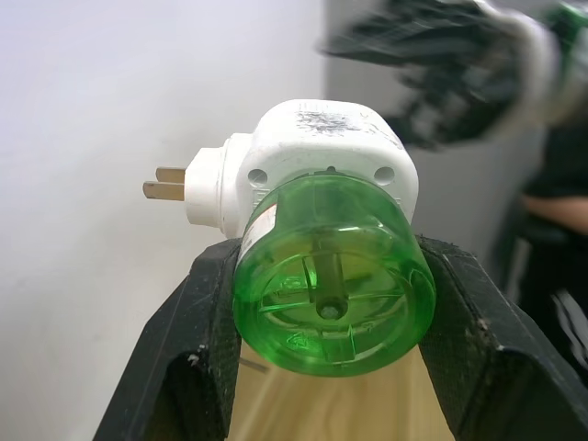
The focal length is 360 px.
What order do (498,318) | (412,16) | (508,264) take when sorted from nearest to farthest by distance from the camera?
(498,318) < (412,16) < (508,264)

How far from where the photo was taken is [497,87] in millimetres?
161

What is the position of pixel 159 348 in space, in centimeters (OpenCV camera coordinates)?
(-2.2, 2.1, 5.9)

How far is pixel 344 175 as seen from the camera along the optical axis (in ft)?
0.283

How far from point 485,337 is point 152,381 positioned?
53 millimetres

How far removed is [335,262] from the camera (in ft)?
0.224

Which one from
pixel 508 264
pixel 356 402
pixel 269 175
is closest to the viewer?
pixel 269 175

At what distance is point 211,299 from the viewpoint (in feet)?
0.219

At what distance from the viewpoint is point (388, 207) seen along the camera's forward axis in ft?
0.252

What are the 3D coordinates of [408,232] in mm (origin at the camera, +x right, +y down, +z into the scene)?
(23, 3, 74)

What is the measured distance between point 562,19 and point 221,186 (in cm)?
18.5

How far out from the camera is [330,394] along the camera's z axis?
0.356 meters

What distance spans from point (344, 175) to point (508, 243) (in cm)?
92.5

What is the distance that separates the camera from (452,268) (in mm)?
72

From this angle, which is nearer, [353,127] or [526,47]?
[353,127]

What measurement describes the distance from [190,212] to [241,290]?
0.047m

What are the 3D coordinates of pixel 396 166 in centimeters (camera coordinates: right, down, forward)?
(2.5, -1.3, 9.2)

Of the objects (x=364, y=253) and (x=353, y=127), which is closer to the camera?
(x=364, y=253)

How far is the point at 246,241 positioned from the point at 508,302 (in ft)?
0.167

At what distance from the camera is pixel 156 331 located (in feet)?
0.204

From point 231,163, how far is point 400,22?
0.093 meters

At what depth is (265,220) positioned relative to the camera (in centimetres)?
7.5
